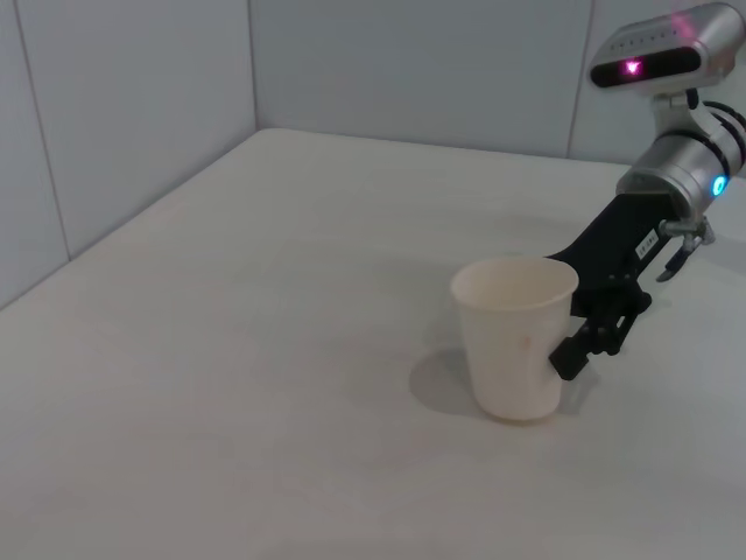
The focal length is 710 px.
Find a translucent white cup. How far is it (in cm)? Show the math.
Pixel: (514, 300)
Opposite edges: (514, 258), (514, 420)
Size in pixels = 420 − 258 = 162 px
True size ≈ 9.8 cm
Distance from the camera = focal length × true size / size in pixels = 710 × 9.8 / 162 = 43.0 cm
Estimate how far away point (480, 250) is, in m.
0.638
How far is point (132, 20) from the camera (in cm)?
63.5
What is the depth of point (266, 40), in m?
0.869
